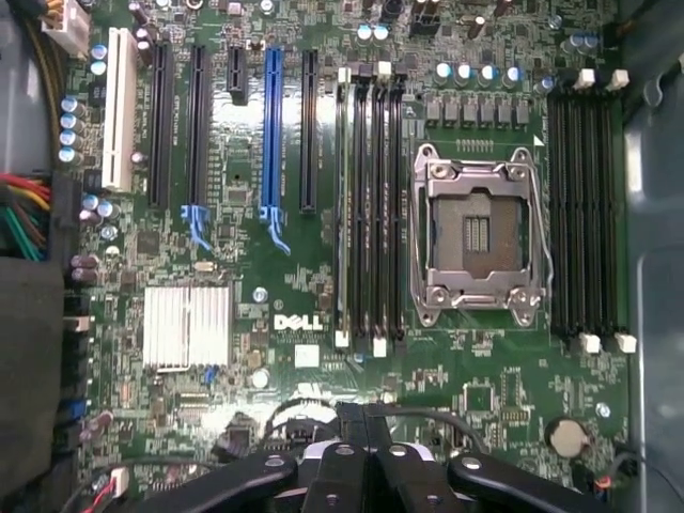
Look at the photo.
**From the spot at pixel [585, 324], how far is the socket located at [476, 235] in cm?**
8.0

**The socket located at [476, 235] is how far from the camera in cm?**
23.7

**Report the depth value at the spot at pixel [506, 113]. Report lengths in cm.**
23.8

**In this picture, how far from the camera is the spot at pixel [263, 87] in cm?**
23.8

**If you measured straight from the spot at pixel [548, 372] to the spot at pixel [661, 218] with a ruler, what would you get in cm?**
10.3

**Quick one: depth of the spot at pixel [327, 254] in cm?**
23.5

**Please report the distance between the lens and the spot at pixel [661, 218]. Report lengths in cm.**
22.5

